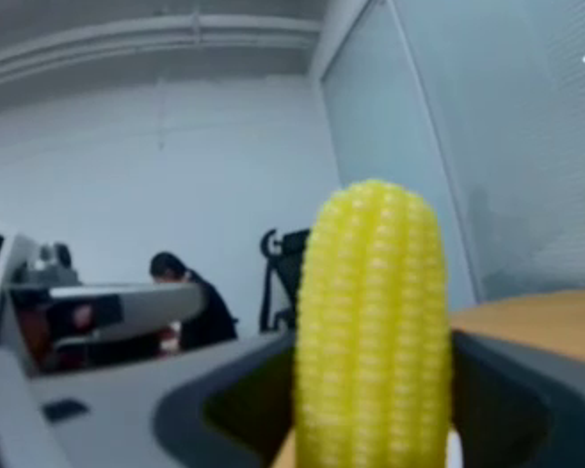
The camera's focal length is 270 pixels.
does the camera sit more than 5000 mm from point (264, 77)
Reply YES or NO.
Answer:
NO
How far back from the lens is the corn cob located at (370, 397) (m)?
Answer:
roughly 0.087 m
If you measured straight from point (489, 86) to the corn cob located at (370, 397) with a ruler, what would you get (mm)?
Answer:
roughly 1042 mm
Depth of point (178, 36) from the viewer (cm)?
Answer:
roughly 174.3 cm
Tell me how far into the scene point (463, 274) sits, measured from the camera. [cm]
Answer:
roughly 102.4 cm
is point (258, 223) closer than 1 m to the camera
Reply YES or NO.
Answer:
NO
